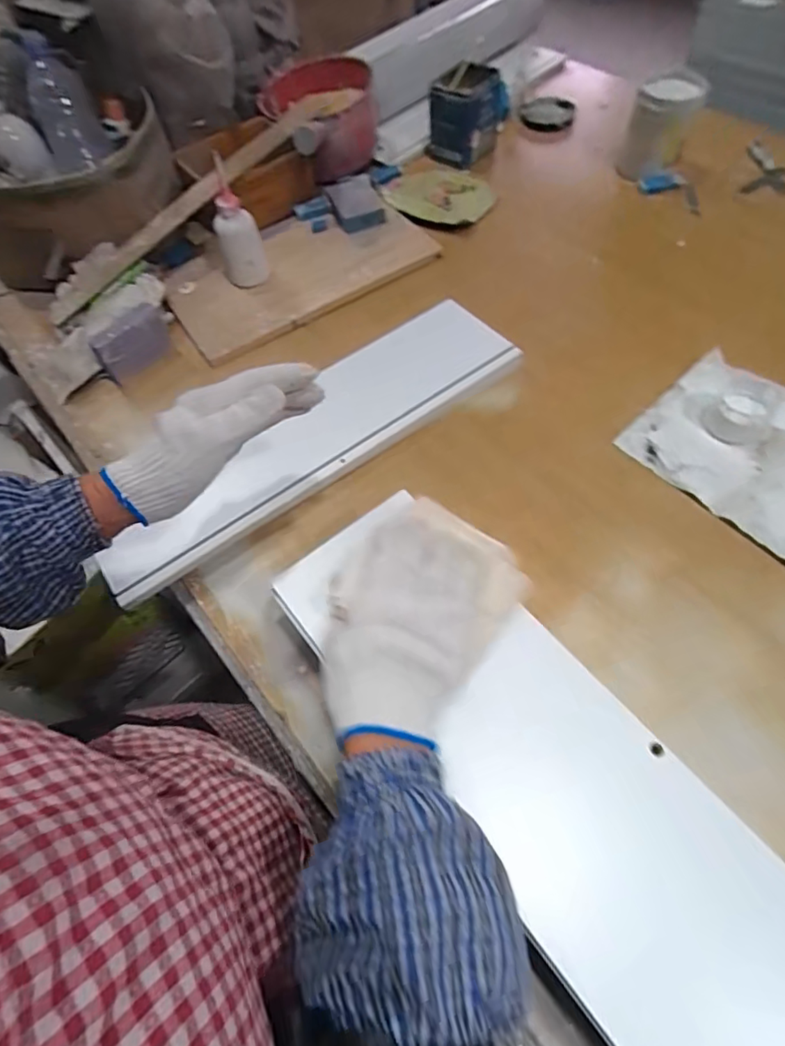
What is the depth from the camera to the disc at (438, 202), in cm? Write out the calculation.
Opposite edges: (381, 187), (492, 208)
Real size across the line of sight ≈ 18.8 cm
Size in the image = √((492 − 381)² + (208 − 187)²) = 113 px
Focal length ≈ 530 px
Distance from the camera = focal length × real size ÷ size in the image = 530 × 18.8 ÷ 113 = 88.2 cm
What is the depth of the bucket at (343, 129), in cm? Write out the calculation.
Opposite edges: (325, 56), (325, 185)
Real size across the line of sight ≈ 22.8 cm
Size in the image = 185 − 56 = 129 px
Distance from the camera = focal length × real size ÷ size in the image = 530 × 22.8 ÷ 129 = 93.7 cm
